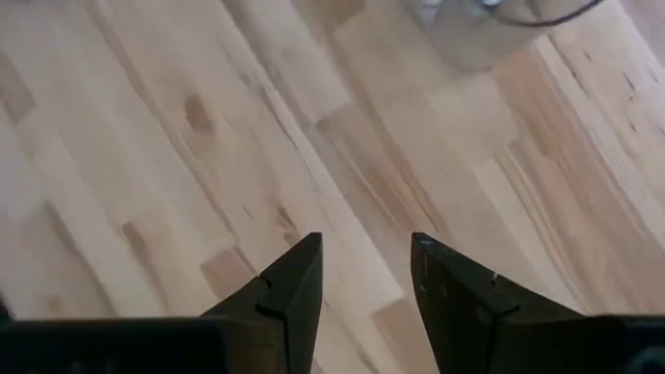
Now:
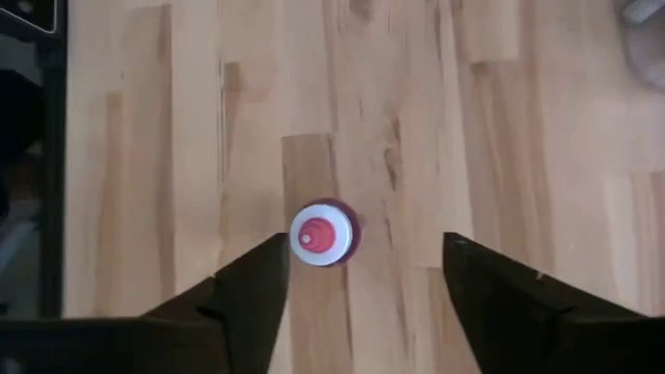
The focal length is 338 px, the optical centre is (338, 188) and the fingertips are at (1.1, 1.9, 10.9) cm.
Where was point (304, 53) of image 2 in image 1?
[178, 187]
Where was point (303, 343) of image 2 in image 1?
out of view
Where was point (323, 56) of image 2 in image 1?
[194, 182]
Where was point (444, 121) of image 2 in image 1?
[318, 187]
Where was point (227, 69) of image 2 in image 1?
[125, 231]
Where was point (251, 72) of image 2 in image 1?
[145, 224]
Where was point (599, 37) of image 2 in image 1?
[408, 42]
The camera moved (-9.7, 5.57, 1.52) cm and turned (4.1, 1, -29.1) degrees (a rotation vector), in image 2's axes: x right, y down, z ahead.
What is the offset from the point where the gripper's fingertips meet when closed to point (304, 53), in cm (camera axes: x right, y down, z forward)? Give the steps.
Match in image 1: (178, 187)
Lens distortion: small
With the camera's turn undone = (178, 187) rotated by (-4.1, -1, 29.1) degrees = (187, 131)
Disparity in x = 187 - 304 = -117 px
Pixels from centre = 187 - 338 = -151 px
Depth = (focal length × move right - pixels from centre × move ahead) / disparity = (338 × (-9.7) - (-151) × 1.52) / (-117) = (-3278.6 - (-229.52)) / (-117) = -3049.08 / (-117) = 26.1 cm
Right of the camera = (x - centre x) × depth / focal length = (304 - 338) × 26.1 / 338 = -2.6 cm
Down from the camera = (y - centre y) × depth / focal length = (53 - 188) × 26.1 / 338 = -10.4 cm
From the fingertips = (right, down, depth) - fingertips = (-2.6, -10.4, 26.1) - (1.1, 1.9, 10.9) = (-3.7, -12.3, 15.2) cm
Between the fingers? no
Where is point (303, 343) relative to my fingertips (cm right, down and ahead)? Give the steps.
Match in image 1: out of view, so can't triangulate
Estimated depth ≈ 24.0 cm
Right of the camera = (x - centre x) × depth / focal length = (303 - 338) × 24.0 / 338 = -2.5 cm
Down from the camera = (y - centre y) × depth / focal length = (343 - 188) × 24.0 / 338 = 11.0 cm
From the fingertips = (right, down, depth) - fingertips = (-2.5, 11.0, 24.0) - (1.1, 1.9, 10.9) = (-3.6, 9.1, 13.1) cm
Between the fingers? no
